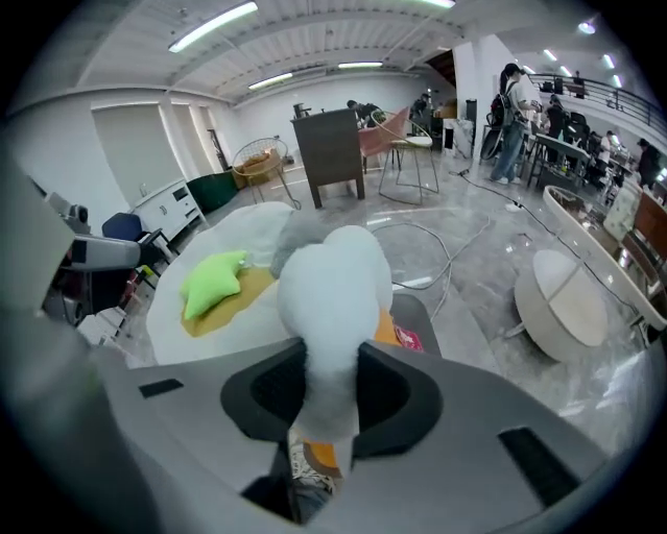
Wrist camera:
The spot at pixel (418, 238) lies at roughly 0.84 metres from the camera.
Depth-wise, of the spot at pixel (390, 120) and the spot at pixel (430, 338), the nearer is the spot at pixel (430, 338).
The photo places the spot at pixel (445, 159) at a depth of 2.21 metres.
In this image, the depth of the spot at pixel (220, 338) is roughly 0.39 metres.
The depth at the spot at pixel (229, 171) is 2.61 metres.
